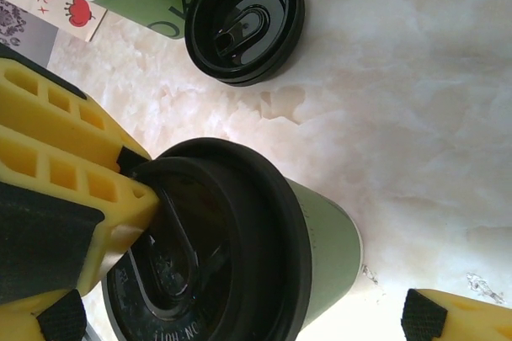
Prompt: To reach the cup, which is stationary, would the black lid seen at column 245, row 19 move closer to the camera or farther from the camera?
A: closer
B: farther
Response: A

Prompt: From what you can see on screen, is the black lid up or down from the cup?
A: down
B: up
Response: B

